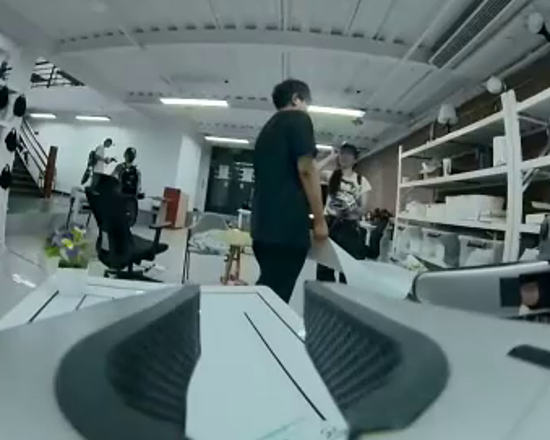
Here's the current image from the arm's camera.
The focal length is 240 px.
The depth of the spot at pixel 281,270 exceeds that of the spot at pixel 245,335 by 2.5 ft.
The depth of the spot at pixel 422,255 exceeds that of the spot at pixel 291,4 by 2.6 ft.
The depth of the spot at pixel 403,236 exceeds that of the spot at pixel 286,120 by 6.0 ft.
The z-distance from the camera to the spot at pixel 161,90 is 12.7 ft.
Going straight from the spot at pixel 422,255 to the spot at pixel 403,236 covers 1.7 ft.
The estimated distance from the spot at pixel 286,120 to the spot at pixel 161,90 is 13.0 ft.
